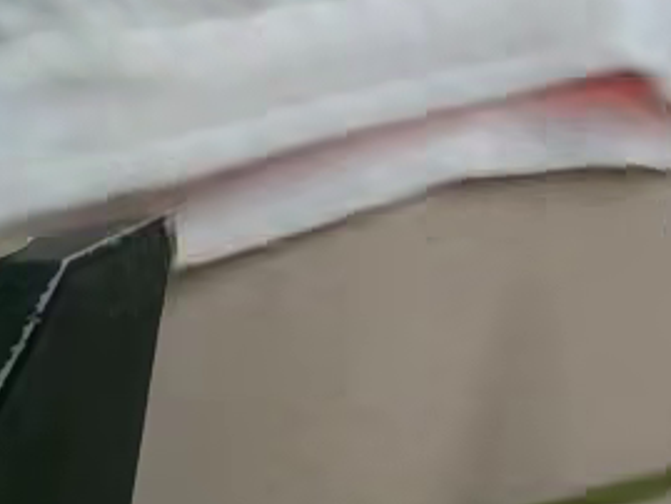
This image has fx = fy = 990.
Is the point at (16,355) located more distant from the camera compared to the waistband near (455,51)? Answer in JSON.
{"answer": false}
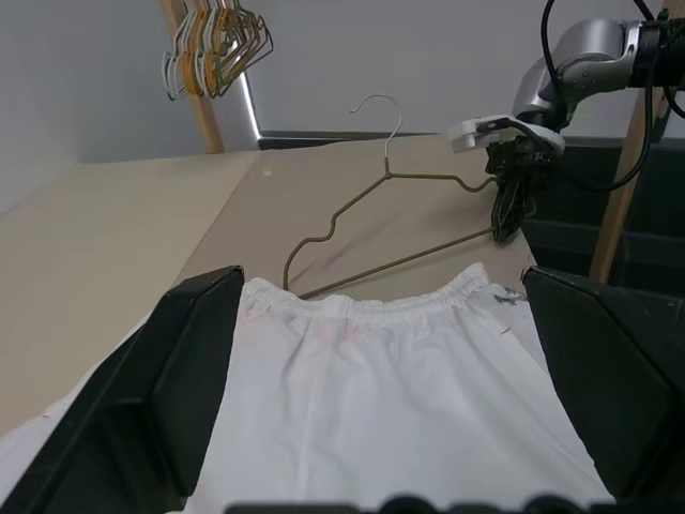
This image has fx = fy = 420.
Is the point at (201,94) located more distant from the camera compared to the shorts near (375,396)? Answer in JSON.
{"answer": true}
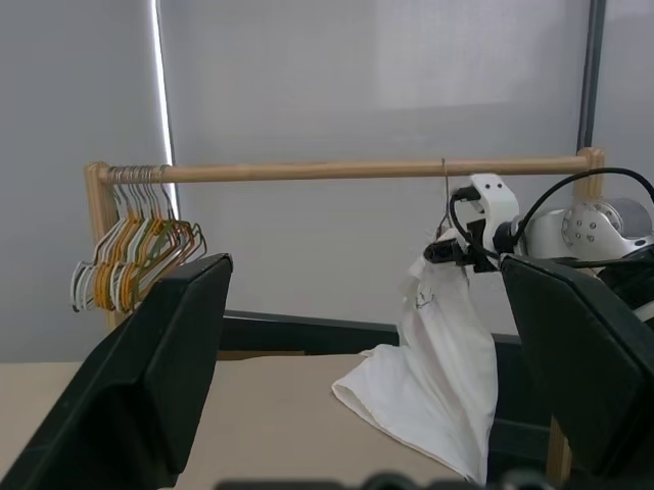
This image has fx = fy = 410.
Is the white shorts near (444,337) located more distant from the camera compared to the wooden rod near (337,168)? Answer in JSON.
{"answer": false}
